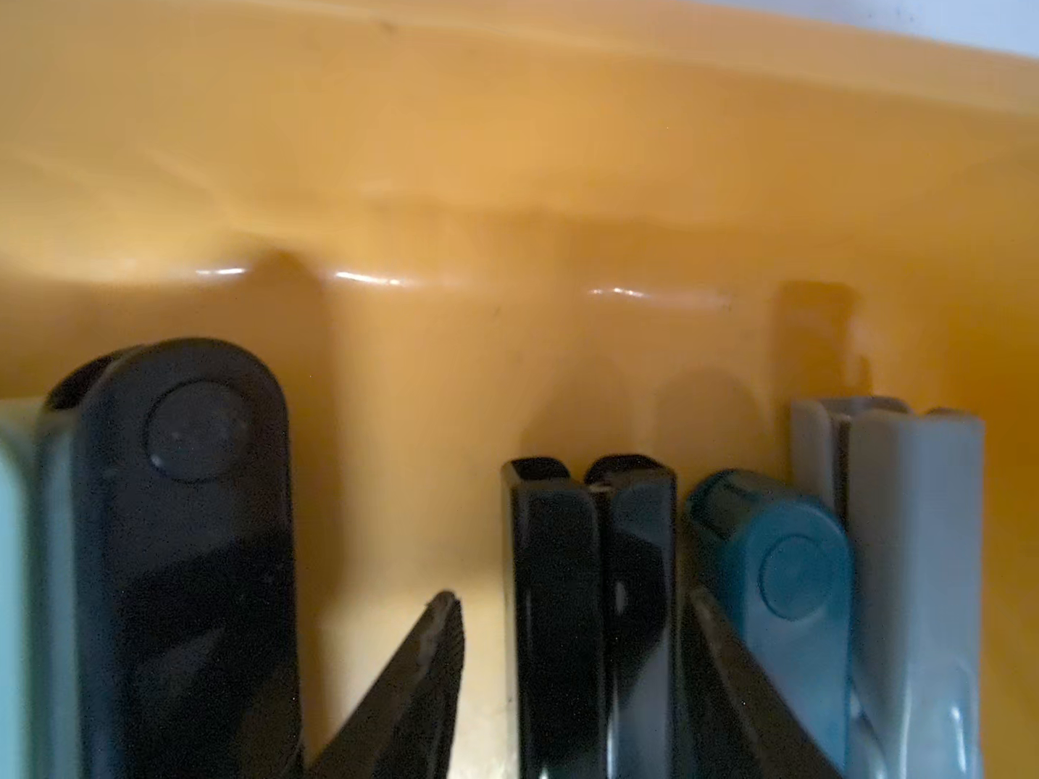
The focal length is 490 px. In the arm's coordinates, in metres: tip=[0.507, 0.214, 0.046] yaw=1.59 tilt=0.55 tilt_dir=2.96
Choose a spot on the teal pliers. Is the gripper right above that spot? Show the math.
Teal pliers: pixel (777, 571)
Spot straight below the gripper: (575, 616)
Error right in the picture ≈ 0.043 m
Error up in the picture ≈ 0.006 m
Picture right, in the arm's axes = (cos(yaw), sin(yaw)) = (cos(1.59), sin(1.59)) = (-0.019, 1.000)
Picture up, in the arm's axes = (-sin(yaw), cos(yaw)) = (-1.000, -0.019)
Move = error right * picture right + error up * picture up = 0.043 * (-0.019, 1.000) + 0.006 * (-1.000, -0.019) = (-0.007, 0.043) m
New position = tip + move = (0.507, 0.214) + (-0.007, 0.043) = (0.500, 0.257) m
Length of the move = sqrt((-0.007)^2 + 0.043^2) = 0.044 m
Lined up (within 0.02 m)? 0.044 >= 0.02, so no
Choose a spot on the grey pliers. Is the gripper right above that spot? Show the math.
Grey pliers: pixel (912, 511)
Spot straight below the gripper: (575, 616)
Error right in the picture ≈ 0.069 m
Error up in the picture ≈ 0.019 m
Picture right, in the arm's axes = (cos(yaw), sin(yaw)) = (cos(1.59), sin(1.59)) = (-0.019, 1.000)
Picture up, in the arm's axes = (-sin(yaw), cos(yaw)) = (-1.000, -0.019)
Move = error right * picture right + error up * picture up = 0.069 * (-0.019, 1.000) + 0.019 * (-1.000, -0.019) = (-0.020, 0.069) m
New position = tip + move = (0.507, 0.214) + (-0.020, 0.069) = (0.487, 0.283) m
Length of the move = sqrt((-0.020)^2 + 0.069^2) = 0.072 m
Lined up (within 0.02 m)? 0.072 >= 0.02, so no
